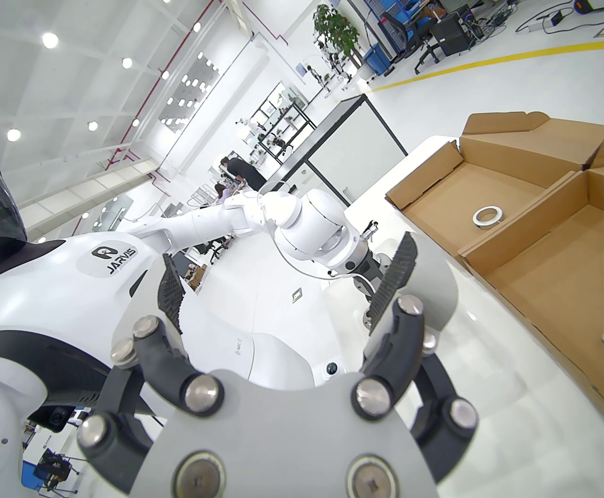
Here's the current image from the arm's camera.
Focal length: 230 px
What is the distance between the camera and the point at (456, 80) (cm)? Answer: ~226.5 cm
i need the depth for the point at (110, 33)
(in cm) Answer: ~337.0 cm
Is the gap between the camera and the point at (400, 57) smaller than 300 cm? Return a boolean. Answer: False
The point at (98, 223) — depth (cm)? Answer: ~573.0 cm
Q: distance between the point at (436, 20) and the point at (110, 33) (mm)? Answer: ~5000 mm
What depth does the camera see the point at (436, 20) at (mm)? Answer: ~2845 mm
